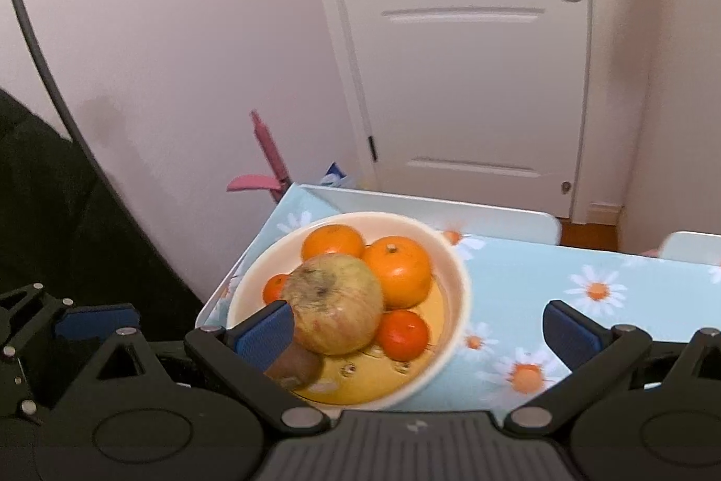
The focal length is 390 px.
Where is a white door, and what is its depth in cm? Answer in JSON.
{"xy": [463, 47], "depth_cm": 110.3}
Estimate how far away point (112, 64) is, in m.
0.520
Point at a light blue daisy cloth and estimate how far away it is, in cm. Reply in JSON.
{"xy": [620, 257], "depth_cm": 32.7}
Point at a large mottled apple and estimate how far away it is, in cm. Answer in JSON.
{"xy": [334, 309], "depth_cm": 23.7}
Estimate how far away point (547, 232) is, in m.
0.344
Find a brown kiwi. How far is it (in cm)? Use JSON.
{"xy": [298, 367], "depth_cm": 25.2}
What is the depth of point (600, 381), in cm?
6.6
